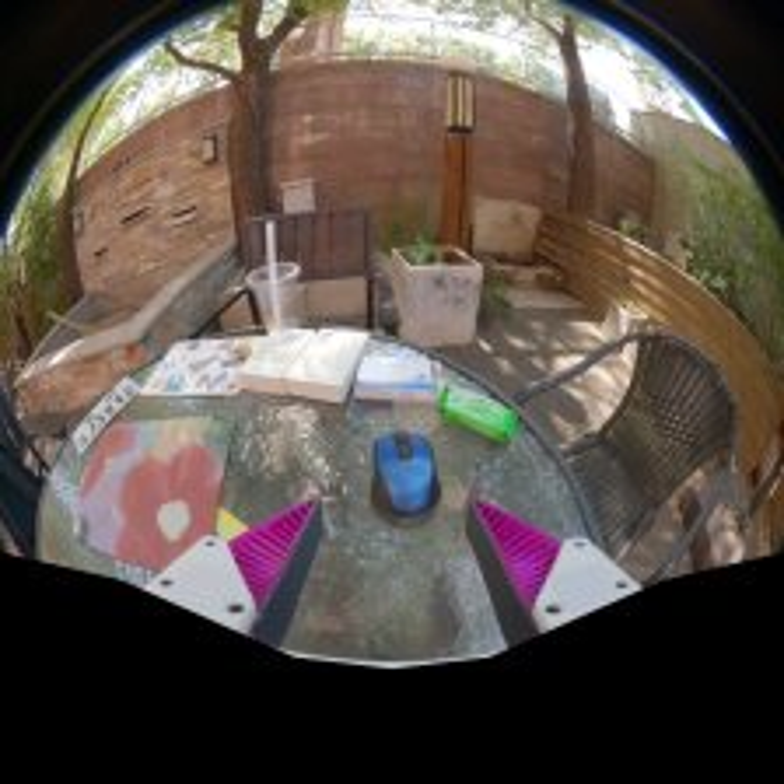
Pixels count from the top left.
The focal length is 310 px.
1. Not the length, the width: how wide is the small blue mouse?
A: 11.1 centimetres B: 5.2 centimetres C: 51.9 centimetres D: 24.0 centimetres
B
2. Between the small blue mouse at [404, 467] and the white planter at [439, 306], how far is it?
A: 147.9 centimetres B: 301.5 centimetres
A
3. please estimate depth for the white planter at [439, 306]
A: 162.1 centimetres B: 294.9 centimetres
A
